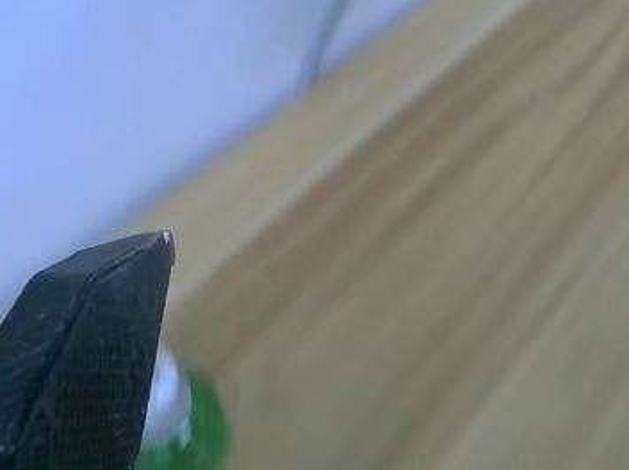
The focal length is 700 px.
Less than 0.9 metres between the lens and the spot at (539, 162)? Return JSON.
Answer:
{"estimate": true}
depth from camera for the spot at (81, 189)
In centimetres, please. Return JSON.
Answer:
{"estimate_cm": 33.3}
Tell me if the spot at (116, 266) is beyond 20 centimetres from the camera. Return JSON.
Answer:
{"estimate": false}
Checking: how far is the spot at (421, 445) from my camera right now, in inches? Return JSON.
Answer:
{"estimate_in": 11.6}
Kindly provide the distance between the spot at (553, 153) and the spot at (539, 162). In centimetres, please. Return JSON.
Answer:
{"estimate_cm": 1.1}
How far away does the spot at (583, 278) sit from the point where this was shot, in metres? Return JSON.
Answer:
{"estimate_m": 0.336}
